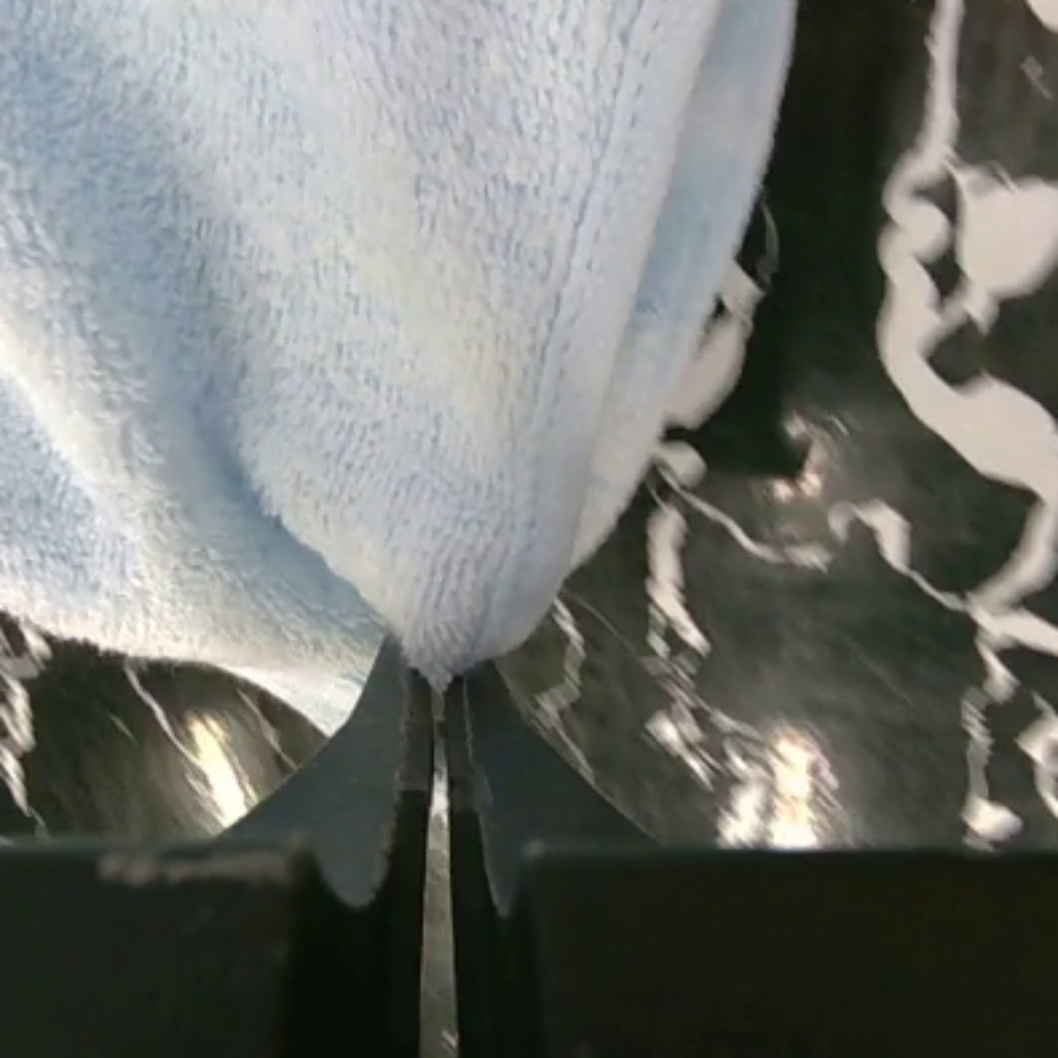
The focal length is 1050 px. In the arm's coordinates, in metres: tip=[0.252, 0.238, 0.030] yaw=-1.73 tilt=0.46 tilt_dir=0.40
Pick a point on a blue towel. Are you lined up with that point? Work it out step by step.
Blue towel: at (202, 261)
Going straight down, the gripper lands at: (482, 574)
Gap right in the picture ≈ -0.031 m
Gap up in the picture ≈ 0.055 m
Picture right, in the arm's axes = (cos(yaw), sin(yaw)) = (cos(-1.73), sin(-1.73)) = (-0.159, -0.987)
Picture up, in the arm's axes = (-sin(yaw), cos(yaw)) = (0.987, -0.159)
Move = gap right × picture right + gap up × picture up = -0.031 × (-0.159, -0.987) + 0.055 × (0.987, -0.159) = (0.059, 0.022) m
Target = tip + move = (0.252, 0.238) + (0.059, 0.022) = (0.311, 0.260) m
Distance to move = √(0.059² + 0.022²) = 0.063 m
Lined up (within 0.02 m)? 0.063 ≥ 0.02, so no
